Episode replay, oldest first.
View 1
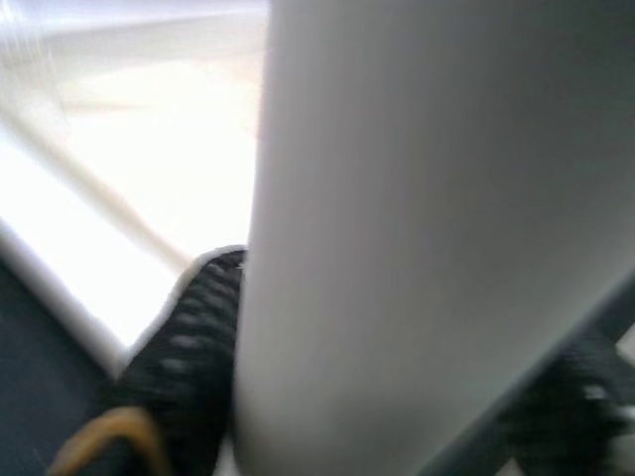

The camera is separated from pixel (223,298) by 0.07 metres.
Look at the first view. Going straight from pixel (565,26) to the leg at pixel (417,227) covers 0.03 metres.
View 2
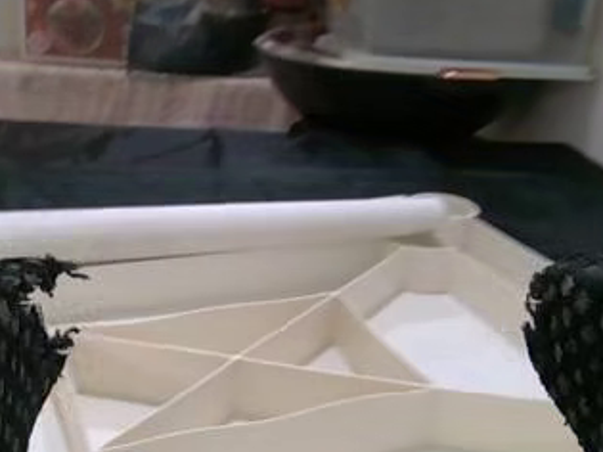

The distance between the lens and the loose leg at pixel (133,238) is 0.45 metres.
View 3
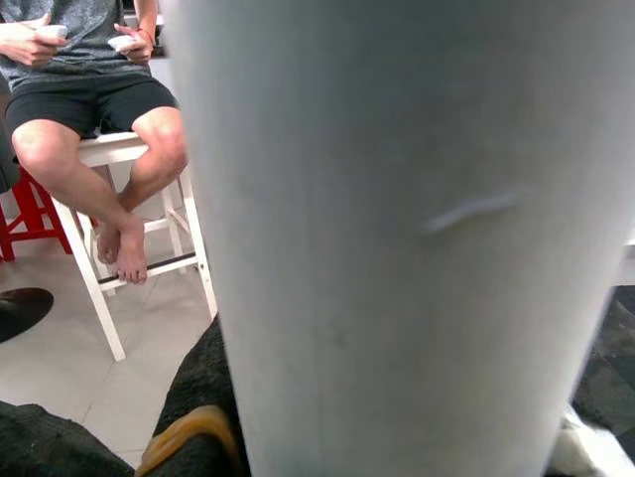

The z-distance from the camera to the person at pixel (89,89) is 1.00 metres.
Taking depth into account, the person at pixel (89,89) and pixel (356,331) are 1.18 metres apart.
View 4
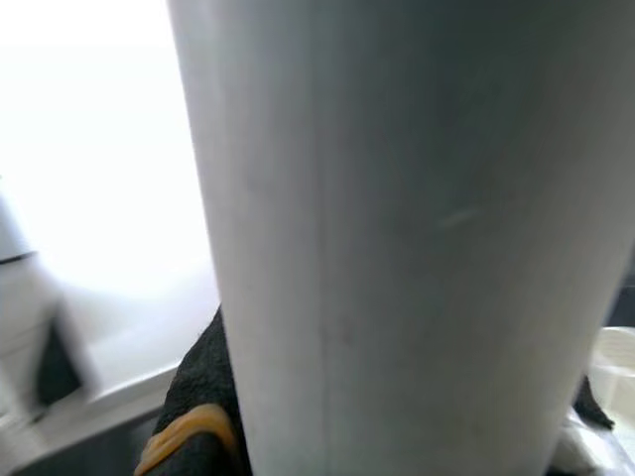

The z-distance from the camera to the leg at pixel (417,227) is 0.05 metres.
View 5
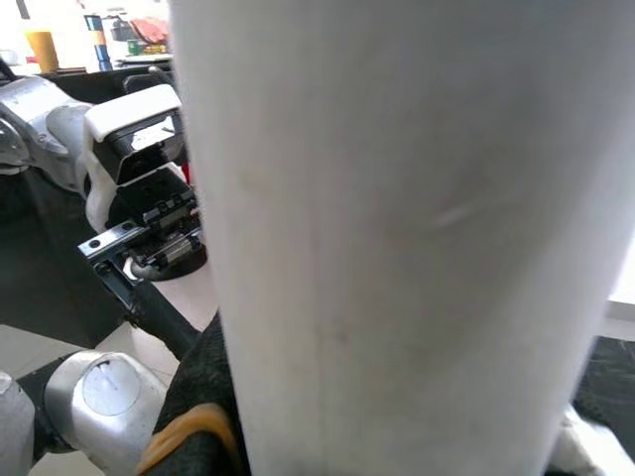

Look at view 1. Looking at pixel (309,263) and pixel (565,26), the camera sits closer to pixel (565,26).
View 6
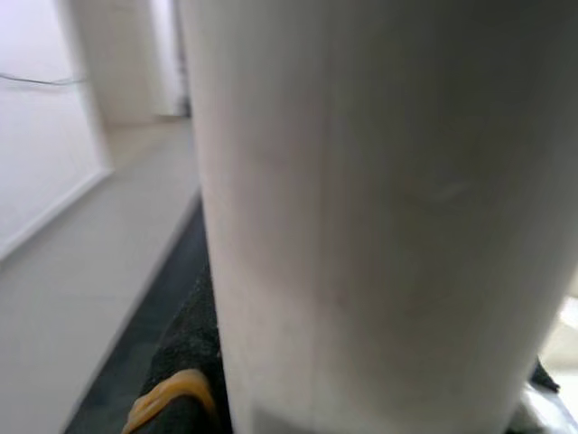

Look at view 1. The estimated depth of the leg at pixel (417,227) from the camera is 0.05 metres.
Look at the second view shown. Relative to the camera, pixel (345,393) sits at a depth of 0.35 metres.
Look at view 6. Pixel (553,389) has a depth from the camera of 0.07 metres.
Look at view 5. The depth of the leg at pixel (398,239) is 0.05 metres.
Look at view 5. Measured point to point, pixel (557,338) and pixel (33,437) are 0.39 metres apart.
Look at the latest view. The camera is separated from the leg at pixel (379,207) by 0.05 metres.
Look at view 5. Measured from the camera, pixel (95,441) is 0.31 metres away.
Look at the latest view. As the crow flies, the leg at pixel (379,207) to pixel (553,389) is 0.05 metres.
